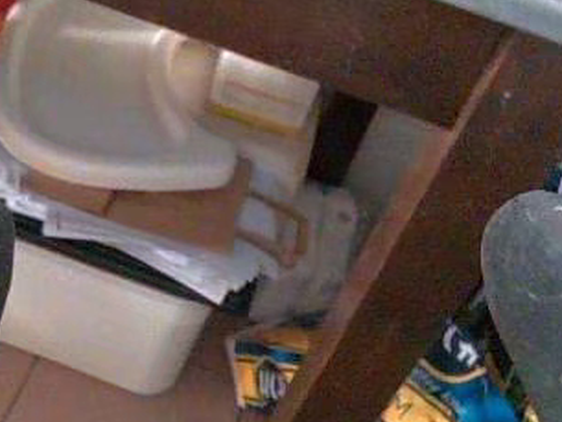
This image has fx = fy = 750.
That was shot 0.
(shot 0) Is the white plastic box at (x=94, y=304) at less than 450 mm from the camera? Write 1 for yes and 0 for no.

0

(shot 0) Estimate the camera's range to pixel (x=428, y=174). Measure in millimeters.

approx. 475 mm

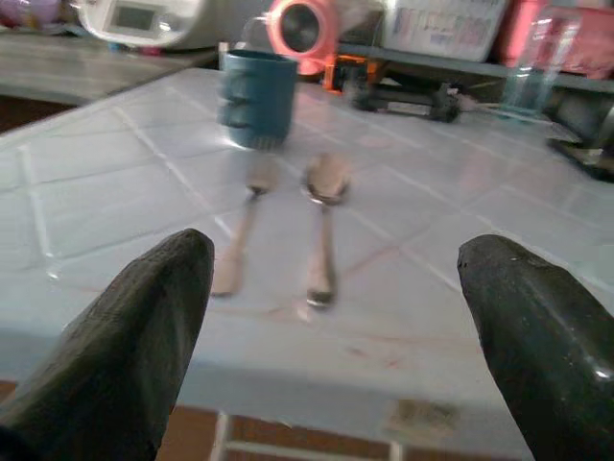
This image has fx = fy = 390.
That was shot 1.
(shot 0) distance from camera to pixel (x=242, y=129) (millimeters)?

approx. 1007 mm

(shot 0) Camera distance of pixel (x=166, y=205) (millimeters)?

approx. 883 mm

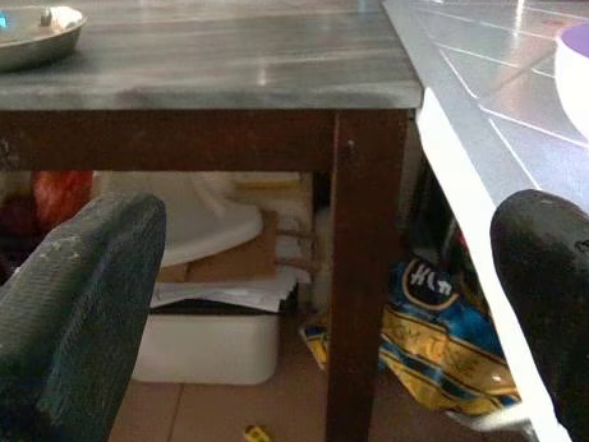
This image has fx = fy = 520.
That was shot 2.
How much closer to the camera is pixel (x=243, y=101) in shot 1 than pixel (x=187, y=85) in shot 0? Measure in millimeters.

630 mm

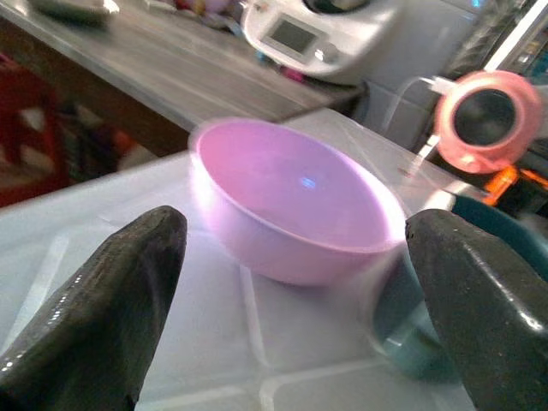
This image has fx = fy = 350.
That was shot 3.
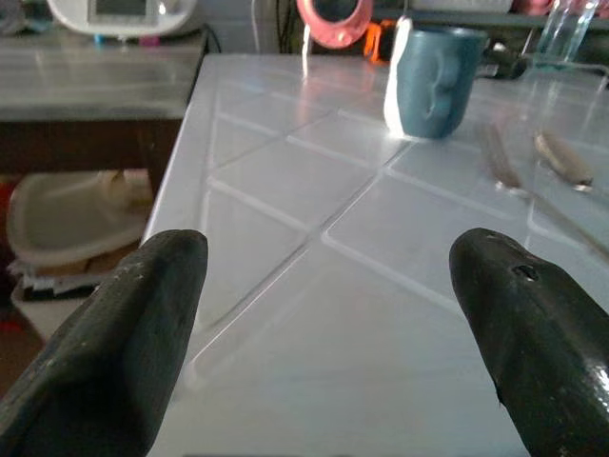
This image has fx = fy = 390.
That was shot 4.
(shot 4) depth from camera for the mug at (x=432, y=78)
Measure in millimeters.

approx. 327 mm

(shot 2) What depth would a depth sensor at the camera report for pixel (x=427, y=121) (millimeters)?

approx. 402 mm

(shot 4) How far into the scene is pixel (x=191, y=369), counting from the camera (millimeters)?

approx. 144 mm

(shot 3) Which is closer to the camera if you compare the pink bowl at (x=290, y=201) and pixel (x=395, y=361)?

pixel (x=395, y=361)

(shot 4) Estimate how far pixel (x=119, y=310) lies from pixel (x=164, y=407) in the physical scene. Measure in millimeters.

approx. 24 mm

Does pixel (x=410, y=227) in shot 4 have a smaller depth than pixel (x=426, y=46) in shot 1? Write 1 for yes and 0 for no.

1

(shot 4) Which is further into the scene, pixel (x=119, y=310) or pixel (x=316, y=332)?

pixel (x=316, y=332)

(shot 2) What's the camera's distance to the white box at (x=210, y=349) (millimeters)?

approx. 966 mm

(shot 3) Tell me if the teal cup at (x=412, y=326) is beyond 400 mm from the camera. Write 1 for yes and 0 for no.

0

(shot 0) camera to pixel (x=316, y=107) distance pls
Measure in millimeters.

approx. 1048 mm

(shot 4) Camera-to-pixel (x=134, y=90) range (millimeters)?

approx. 487 mm

